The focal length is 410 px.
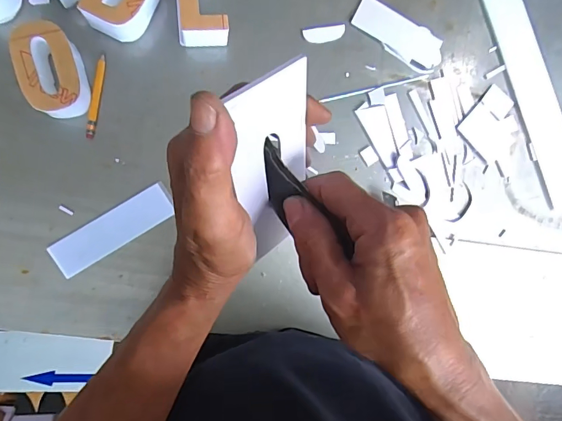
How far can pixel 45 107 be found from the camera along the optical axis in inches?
15.50

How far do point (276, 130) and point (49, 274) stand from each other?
336 millimetres

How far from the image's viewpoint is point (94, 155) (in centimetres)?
44.2

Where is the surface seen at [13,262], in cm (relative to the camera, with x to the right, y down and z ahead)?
(-27.4, 5.3, 42.4)

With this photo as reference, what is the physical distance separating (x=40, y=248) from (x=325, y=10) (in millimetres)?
408

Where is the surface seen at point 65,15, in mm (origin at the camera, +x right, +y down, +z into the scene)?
(-224, -204, 431)

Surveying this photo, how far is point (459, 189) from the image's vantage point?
1.666 feet

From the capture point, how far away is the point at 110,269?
0.447 meters

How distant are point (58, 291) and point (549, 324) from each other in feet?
1.948

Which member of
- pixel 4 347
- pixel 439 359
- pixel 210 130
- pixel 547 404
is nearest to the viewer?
pixel 210 130

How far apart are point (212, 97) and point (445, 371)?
0.570ft

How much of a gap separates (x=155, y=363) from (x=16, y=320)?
0.261 m

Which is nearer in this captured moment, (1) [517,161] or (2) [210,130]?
(2) [210,130]

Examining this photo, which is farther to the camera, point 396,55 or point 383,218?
point 396,55

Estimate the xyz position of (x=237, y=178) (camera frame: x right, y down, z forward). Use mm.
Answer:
(-23, -17, 222)

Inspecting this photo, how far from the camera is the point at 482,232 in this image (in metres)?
0.512

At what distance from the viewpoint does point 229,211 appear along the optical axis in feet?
0.668

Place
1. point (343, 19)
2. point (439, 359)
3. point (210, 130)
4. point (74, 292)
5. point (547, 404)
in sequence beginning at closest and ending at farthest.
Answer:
1. point (210, 130)
2. point (439, 359)
3. point (74, 292)
4. point (343, 19)
5. point (547, 404)

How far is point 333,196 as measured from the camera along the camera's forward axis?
8.91 inches

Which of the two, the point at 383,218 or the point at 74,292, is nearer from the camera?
the point at 383,218

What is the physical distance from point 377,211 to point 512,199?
39.4 cm

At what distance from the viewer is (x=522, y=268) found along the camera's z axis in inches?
20.61

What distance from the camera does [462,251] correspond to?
0.504 meters
